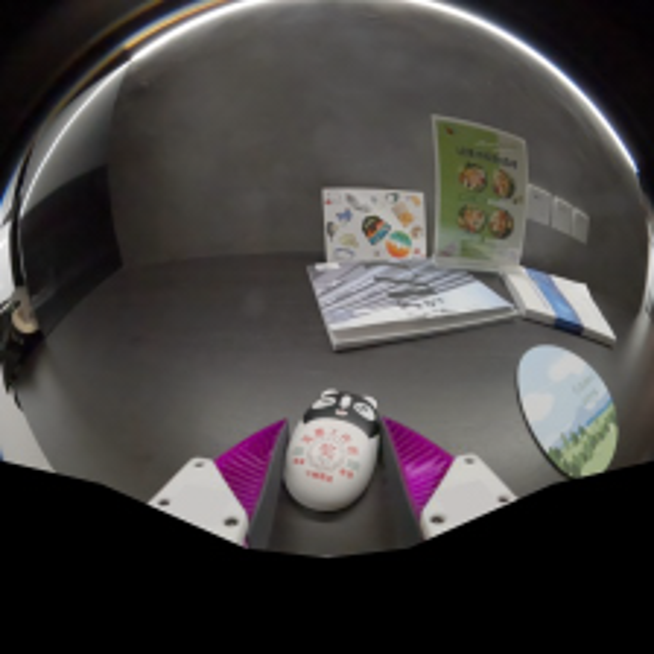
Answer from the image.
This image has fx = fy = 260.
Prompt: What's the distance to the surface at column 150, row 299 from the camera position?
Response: The depth is 429 millimeters.

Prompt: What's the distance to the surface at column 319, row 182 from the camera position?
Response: The depth is 474 millimeters.

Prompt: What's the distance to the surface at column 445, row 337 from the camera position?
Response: The depth is 304 millimeters.

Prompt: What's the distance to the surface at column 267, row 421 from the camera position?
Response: The depth is 210 millimeters.

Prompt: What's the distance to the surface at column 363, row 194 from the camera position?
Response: The depth is 453 millimeters.

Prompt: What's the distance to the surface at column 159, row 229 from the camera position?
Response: The depth is 557 millimeters.

